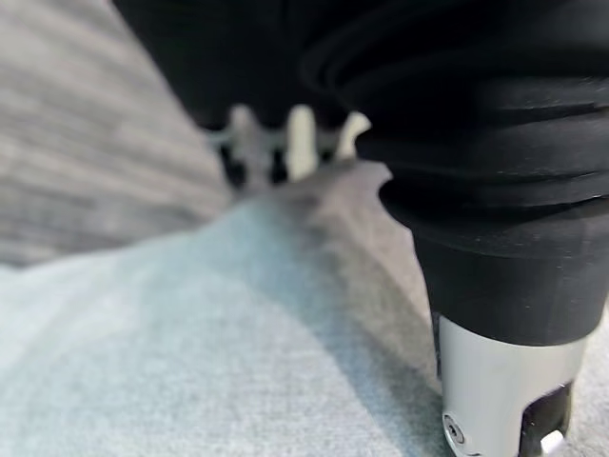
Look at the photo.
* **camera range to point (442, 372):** 9 cm
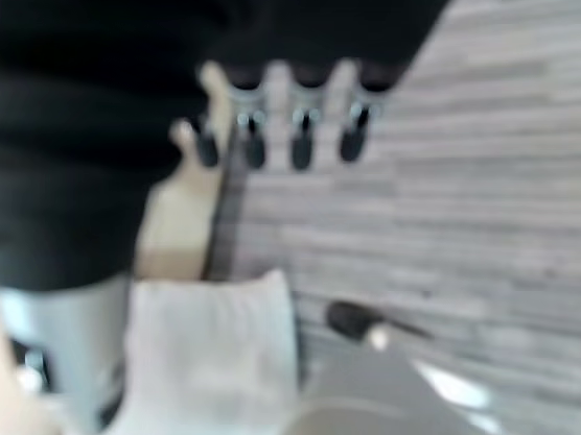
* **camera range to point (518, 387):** 53 cm
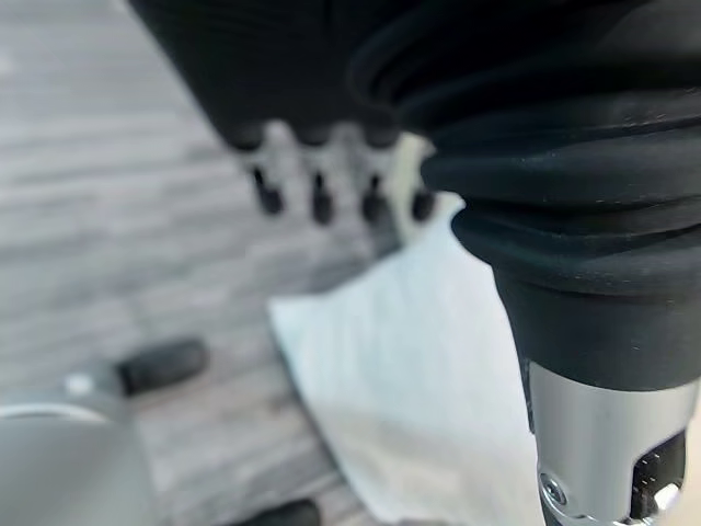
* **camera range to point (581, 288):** 6 cm
